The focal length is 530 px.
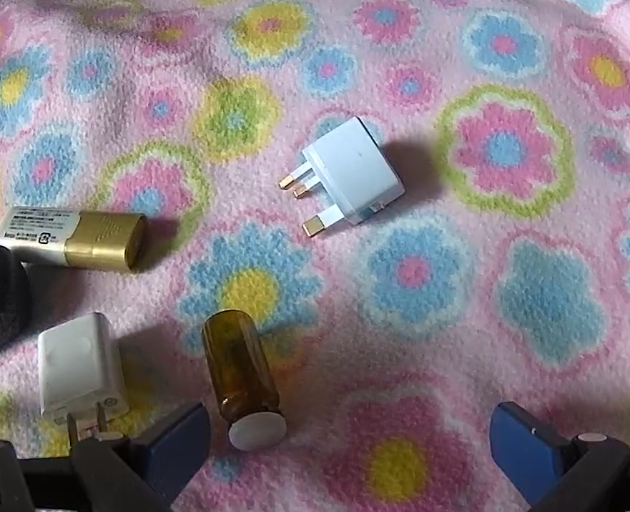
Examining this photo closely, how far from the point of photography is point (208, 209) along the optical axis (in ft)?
0.828

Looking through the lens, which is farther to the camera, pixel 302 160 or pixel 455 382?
pixel 302 160

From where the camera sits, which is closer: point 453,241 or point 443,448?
point 443,448

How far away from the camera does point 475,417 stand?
16.4 cm

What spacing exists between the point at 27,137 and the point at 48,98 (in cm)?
2.7

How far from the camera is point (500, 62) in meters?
0.262

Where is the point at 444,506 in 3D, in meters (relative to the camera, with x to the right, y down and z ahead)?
(0.038, 0.076, 0.146)

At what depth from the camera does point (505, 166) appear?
232 mm

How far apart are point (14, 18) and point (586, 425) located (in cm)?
43.1

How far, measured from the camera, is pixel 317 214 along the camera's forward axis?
0.244 meters

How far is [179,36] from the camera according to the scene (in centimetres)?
30.7

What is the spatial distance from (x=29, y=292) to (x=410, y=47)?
0.760 ft

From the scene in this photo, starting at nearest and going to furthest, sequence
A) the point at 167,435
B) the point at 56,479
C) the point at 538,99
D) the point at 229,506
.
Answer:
the point at 56,479 → the point at 167,435 → the point at 229,506 → the point at 538,99

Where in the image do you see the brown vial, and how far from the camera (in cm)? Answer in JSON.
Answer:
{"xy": [243, 372], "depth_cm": 17.6}

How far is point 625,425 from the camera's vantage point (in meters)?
0.156

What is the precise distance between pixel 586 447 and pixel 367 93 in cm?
22.2

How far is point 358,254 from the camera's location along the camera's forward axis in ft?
0.744

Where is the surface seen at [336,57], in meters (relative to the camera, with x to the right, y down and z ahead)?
(0.011, -0.110, 0.282)
